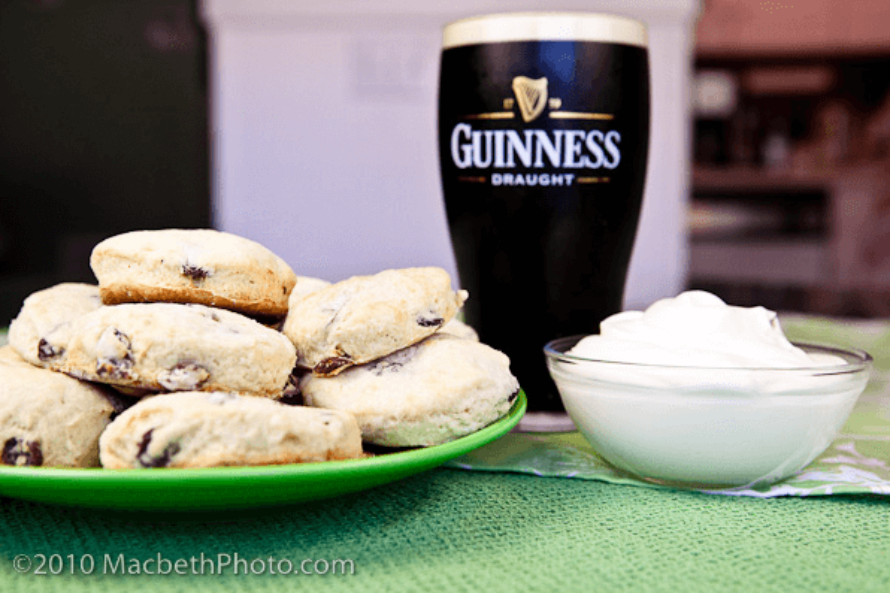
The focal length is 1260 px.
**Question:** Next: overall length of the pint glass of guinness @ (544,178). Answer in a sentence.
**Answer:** It measures roughly 16.3cm.

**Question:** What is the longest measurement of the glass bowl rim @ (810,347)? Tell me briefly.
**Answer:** close to 11.5cm

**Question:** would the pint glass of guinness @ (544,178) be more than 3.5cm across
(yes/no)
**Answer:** yes

